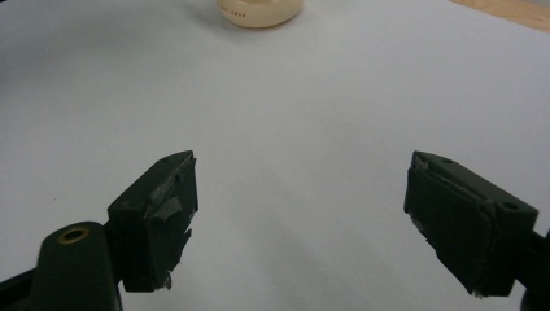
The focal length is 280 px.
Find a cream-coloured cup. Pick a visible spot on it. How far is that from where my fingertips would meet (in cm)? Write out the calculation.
Where the fingertips would meet: pixel (296, 171), depth ~ 11.2 cm
Cream-coloured cup: pixel (251, 13), depth ~ 30.1 cm
Ahead = object depth - fingertip depth = 30.1 - 11.2 = 18.9 cm
Right of the fingertips ~ -3.4 cm
Down from the fingertips ~ -15.8 cm
Distance = sqrt(ahead**2 + right**2 + down**2) = sqrt(18.9**2 + (-3.4)**2 + (-15.8)**2) = 24.9 cm
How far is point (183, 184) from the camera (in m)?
0.085
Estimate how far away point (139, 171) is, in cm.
21.3
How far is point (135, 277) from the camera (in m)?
0.069
